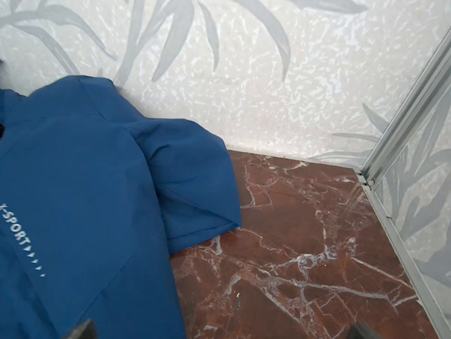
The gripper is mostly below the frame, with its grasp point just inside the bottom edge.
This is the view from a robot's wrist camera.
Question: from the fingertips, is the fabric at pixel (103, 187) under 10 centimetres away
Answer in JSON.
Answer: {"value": false}

